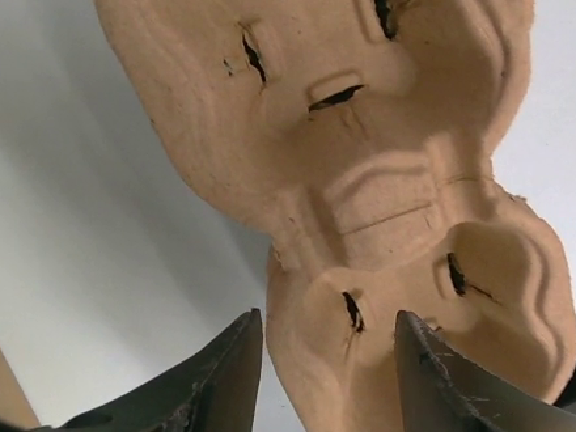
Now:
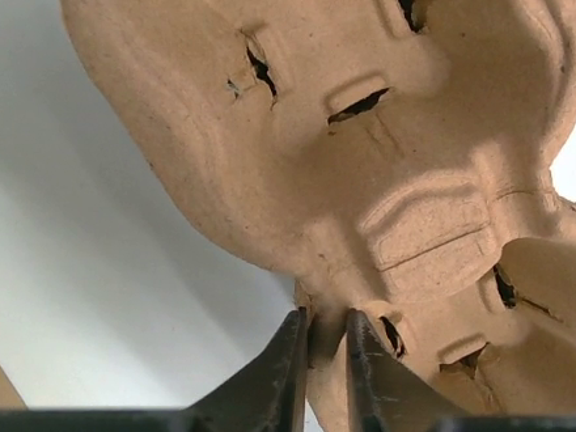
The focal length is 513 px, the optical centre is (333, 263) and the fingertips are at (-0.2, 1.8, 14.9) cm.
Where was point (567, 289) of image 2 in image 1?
[505, 273]
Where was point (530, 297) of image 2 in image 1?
[476, 283]
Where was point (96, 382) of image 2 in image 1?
[79, 359]
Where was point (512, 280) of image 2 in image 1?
[462, 268]
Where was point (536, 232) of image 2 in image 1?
[478, 216]
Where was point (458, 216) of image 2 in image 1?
[410, 192]
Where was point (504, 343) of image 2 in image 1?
[454, 329]
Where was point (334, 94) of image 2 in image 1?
[315, 86]
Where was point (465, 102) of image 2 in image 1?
[426, 101]
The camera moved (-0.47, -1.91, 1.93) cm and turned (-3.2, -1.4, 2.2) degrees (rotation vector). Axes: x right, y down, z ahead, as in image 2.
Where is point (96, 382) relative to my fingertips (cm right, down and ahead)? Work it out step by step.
Match in image 1: (79, 359)
Lens distortion: small
Without the rotation = (79, 359) rotated by (3.2, 1.4, -2.2) degrees = (100, 338)
Disparity in y = 338 − 382 = -44 px
Pixels from centre = 338 − 263 = 75 px
Depth = (focal length × move down − pixels from centre × move ahead) ÷ disparity = (513 × (-1.91) − 75 × 1.93) ÷ (-44) = (-979.83 − 144.75) ÷ (-44) = -1124.58 ÷ (-44) = 25.6 cm
Right of the camera = (x − centre x) × depth ÷ focal length = (96 − 333) × 25.6 ÷ 513 = -11.8 cm
Down from the camera = (y − centre y) × depth ÷ focal length = (382 − 263) × 25.6 ÷ 513 = 5.9 cm
From the fingertips = (right, down, depth) − fingertips = (-11.8, 5.9, 25.6) − (-0.2, 1.8, 14.9) = (-11.6, 4.1, 10.7) cm
If I closed now, would that point be between the fingertips? no
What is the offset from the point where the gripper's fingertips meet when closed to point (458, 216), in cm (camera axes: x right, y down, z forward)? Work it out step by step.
Match in image 1: (410, 192)
Lens distortion: small
Without the rotation = (410, 192) rotated by (3.2, 1.4, -2.2) degrees = (420, 159)
Disparity in y = 159 − 216 = -57 px
Pixels from centre = 159 − 263 = -104 px
Depth = (focal length × move down − pixels from centre × move ahead) ÷ disparity = (513 × (-1.91) − (-104) × 1.93) ÷ (-57) = (-979.83 − (-200.72)) ÷ (-57) = -779.11 ÷ (-57) = 13.7 cm
Right of the camera = (x − centre x) × depth ÷ focal length = (458 − 333) × 13.7 ÷ 513 = 3.3 cm
Down from the camera = (y − centre y) × depth ÷ focal length = (216 − 263) × 13.7 ÷ 513 = -1.3 cm
From the fingertips = (right, down, depth) − fingertips = (3.3, -1.3, 13.7) − (-0.2, 1.8, 14.9) = (3.5, -3.1, -1.2) cm
If I closed now, would that point be between the fingertips? no
